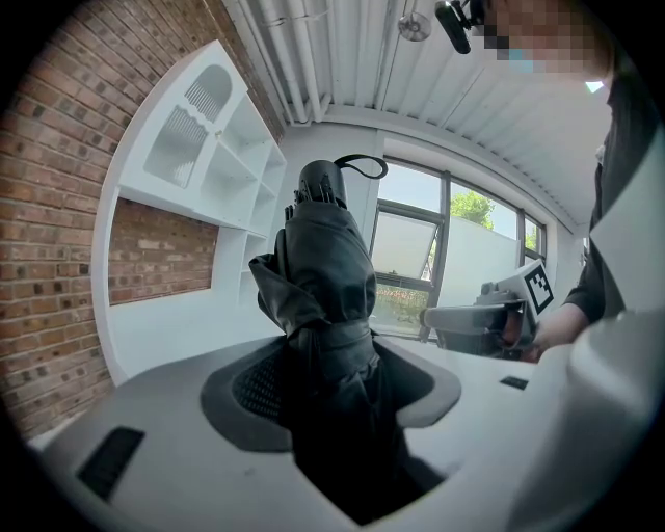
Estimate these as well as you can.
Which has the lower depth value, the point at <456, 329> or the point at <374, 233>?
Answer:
The point at <456, 329>
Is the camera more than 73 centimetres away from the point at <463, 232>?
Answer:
Yes
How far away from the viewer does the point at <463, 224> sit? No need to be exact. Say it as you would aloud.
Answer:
One hundred seventy-three centimetres
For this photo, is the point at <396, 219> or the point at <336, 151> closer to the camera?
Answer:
The point at <336, 151>
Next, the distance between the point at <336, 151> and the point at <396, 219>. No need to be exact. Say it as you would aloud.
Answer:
One hundred six centimetres
